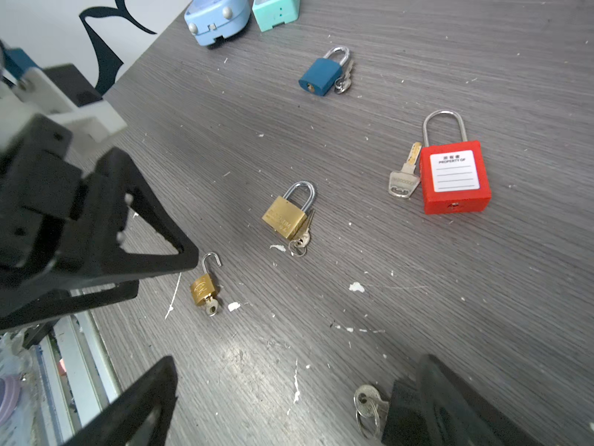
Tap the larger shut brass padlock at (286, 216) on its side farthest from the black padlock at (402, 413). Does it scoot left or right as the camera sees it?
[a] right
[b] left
a
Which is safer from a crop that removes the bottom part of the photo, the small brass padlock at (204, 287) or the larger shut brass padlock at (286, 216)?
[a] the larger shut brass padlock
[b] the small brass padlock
a
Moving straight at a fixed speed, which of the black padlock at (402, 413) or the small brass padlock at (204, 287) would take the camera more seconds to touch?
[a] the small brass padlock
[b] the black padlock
a
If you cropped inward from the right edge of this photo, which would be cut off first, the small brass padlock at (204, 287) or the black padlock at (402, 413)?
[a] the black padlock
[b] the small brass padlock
a
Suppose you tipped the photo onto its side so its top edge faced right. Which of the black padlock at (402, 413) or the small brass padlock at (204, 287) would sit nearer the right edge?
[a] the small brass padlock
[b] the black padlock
a
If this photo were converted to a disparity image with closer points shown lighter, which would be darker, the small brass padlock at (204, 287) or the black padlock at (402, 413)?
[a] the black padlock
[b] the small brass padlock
b
